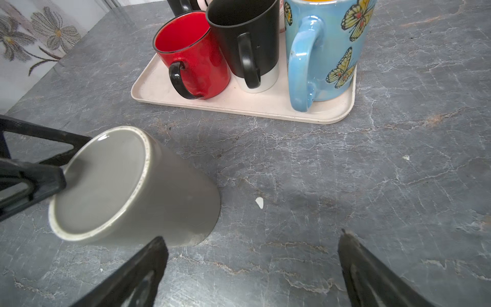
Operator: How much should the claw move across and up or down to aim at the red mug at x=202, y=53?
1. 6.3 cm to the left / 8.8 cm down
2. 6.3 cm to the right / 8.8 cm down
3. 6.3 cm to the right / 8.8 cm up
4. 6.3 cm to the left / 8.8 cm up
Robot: 4. 6.3 cm to the left / 8.8 cm up
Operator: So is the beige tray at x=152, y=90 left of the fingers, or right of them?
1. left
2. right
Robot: 1. left
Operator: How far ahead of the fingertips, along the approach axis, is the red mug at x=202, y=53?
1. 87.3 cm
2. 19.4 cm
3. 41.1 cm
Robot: 2. 19.4 cm
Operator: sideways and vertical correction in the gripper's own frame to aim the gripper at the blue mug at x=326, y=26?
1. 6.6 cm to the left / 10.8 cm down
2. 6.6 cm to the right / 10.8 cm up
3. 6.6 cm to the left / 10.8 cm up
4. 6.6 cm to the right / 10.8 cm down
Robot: 2. 6.6 cm to the right / 10.8 cm up
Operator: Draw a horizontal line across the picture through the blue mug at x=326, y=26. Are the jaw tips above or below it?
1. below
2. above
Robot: 1. below
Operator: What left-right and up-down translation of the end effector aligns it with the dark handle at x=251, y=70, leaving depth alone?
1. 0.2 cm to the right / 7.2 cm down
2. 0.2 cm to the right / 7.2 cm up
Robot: 2. 0.2 cm to the right / 7.2 cm up
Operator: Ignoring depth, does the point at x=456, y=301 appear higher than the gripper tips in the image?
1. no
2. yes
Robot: 1. no
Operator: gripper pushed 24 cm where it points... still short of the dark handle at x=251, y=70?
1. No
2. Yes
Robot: 1. No
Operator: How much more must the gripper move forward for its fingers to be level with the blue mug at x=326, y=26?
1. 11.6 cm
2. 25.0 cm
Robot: 1. 11.6 cm
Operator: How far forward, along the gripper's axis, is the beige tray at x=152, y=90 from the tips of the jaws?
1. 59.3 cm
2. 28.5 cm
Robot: 2. 28.5 cm
